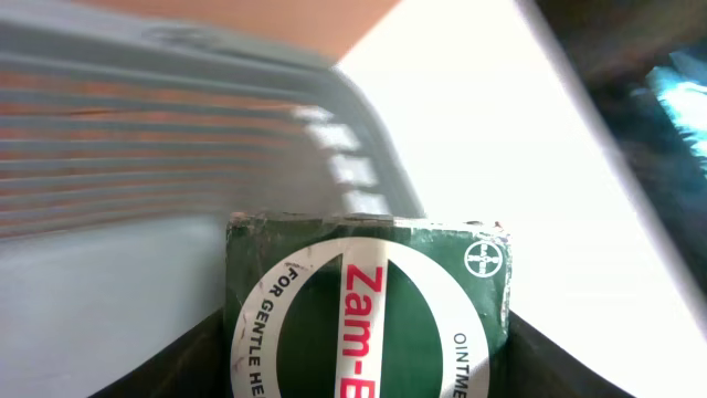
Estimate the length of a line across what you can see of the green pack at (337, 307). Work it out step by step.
True size ≈ 6.0 cm
Endpoints: (225, 305), (507, 310)
Apparent size = √((507 − 225)² + (310 − 305)²) = 282 px
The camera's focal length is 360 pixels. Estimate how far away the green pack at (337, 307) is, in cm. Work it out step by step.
Depth = focal length × true size ÷ apparent size = 360 × 6.0 ÷ 282 = 7.7 cm
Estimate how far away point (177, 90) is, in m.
0.26
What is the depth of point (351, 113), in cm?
34.2
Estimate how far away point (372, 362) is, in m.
0.07
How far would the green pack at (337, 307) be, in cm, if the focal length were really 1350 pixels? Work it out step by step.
Depth = focal length × true size ÷ apparent size = 1350 × 6.0 ÷ 282 = 28.7 cm
